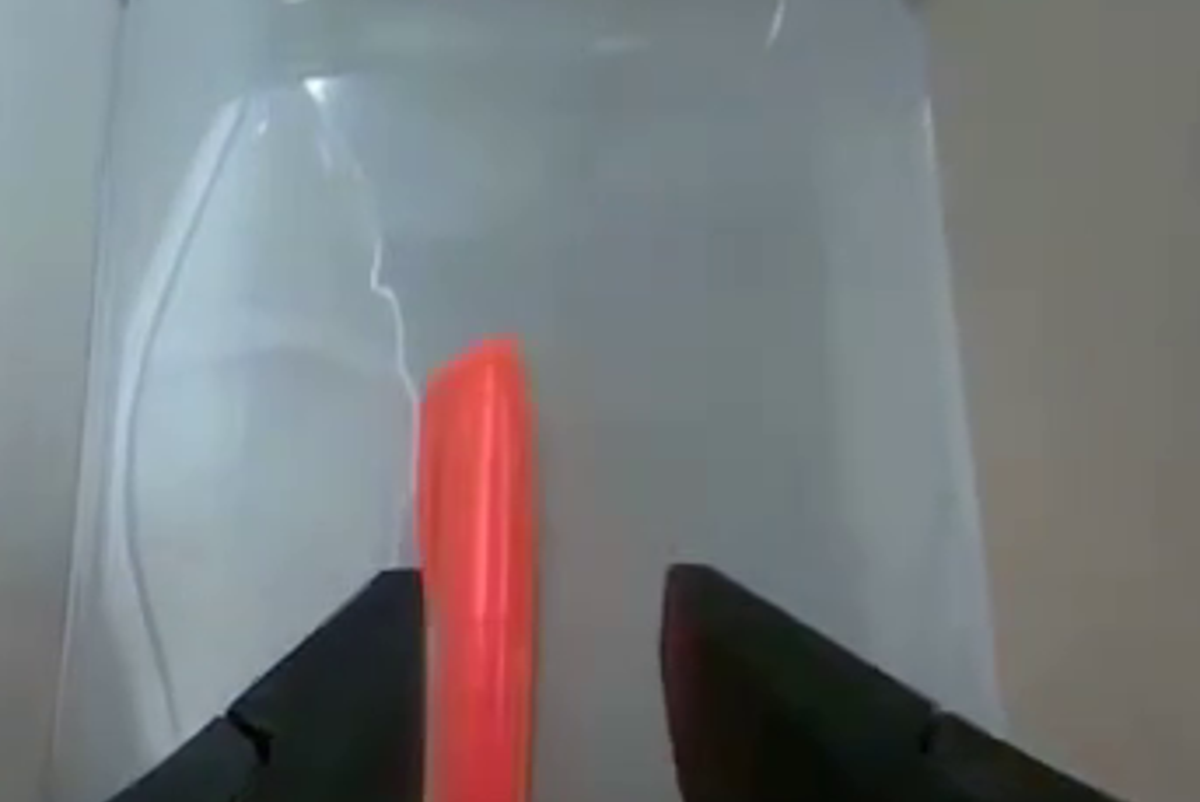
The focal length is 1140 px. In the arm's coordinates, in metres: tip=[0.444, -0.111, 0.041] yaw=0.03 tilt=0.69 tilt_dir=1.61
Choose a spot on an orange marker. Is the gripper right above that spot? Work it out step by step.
Orange marker: pixel (474, 628)
Spot straight below the gripper: (545, 647)
Gap right in the picture: about -0.008 m
Gap up in the picture: about 0.001 m
Picture right, in the arm's axes = (cos(yaw), sin(yaw)) = (cos(0.03), sin(0.03)) = (1.000, 0.030)
Picture up, in the arm's axes = (-sin(yaw), cos(yaw)) = (-0.030, 1.000)
Move = gap right * picture right + gap up * picture up = -0.008 * (1.000, 0.030) + 0.001 * (-0.030, 1.000) = (-0.008, 0.001) m
New position = tip + move = (0.444, -0.111) + (-0.008, 0.001) = (0.436, -0.110) m
Length of the move = sqrt((-0.008)^2 + 0.001^2) = 0.008 m
Lined up (within 0.02 m)? 0.008 < 0.02, so yes
